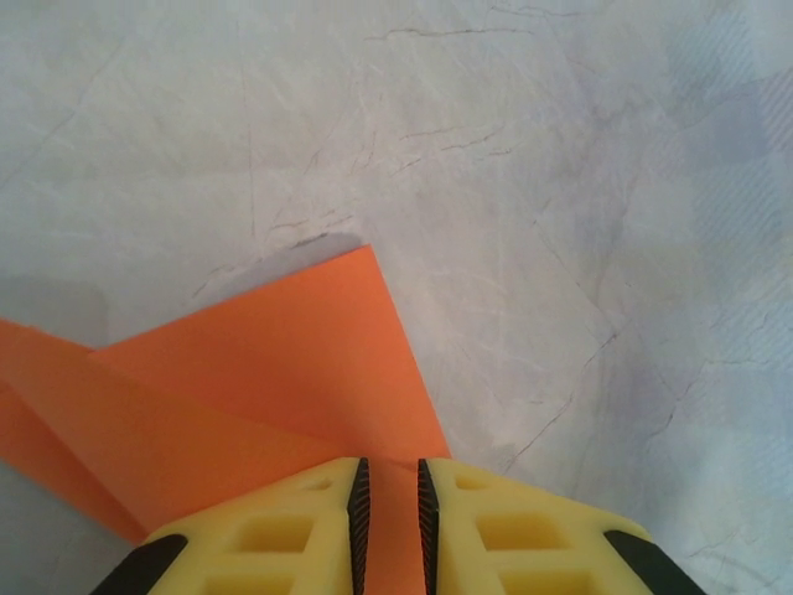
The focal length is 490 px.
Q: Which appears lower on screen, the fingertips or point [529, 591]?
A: point [529, 591]
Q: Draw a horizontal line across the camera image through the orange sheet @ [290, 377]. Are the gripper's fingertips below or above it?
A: below
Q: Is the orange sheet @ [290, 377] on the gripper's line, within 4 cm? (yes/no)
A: yes
